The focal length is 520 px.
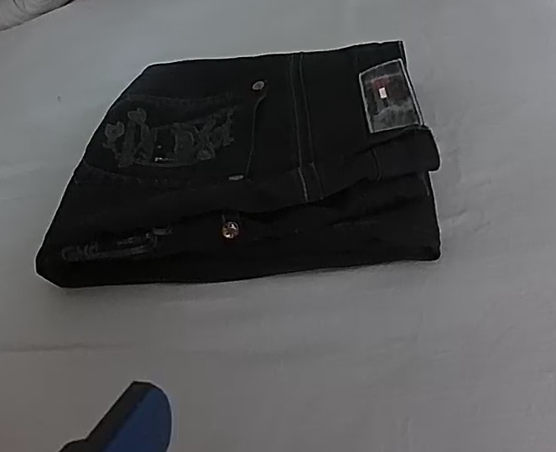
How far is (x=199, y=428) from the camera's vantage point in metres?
0.243

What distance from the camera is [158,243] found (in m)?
0.311

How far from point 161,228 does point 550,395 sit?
0.778 ft

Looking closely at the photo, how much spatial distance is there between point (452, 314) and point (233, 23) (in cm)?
58.0

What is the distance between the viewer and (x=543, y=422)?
0.667 feet

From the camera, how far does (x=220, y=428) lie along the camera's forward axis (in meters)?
0.241

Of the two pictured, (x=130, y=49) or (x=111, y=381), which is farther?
(x=130, y=49)

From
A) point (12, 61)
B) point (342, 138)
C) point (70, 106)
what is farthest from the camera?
point (12, 61)

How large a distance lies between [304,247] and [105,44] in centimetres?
61.5

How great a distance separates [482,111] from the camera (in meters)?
0.410

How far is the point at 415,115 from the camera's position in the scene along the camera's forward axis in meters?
0.354

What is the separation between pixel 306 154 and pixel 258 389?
174 mm

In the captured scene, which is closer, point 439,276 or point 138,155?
point 439,276

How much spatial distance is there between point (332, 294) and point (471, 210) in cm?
11.0

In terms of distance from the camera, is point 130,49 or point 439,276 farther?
point 130,49

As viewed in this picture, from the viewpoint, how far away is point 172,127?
421 mm

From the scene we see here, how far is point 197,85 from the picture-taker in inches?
18.07

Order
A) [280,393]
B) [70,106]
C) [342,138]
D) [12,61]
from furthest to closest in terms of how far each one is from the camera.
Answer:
[12,61] → [70,106] → [342,138] → [280,393]

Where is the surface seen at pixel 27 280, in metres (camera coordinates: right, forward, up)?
(-0.190, 0.356, -0.039)

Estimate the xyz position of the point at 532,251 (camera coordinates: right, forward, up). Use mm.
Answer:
(151, 282, -15)

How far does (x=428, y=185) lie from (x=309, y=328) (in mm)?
122

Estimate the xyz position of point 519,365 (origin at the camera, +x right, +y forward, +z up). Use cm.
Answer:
(11.8, 23.0, -7.0)

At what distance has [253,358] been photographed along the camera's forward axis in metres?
0.269
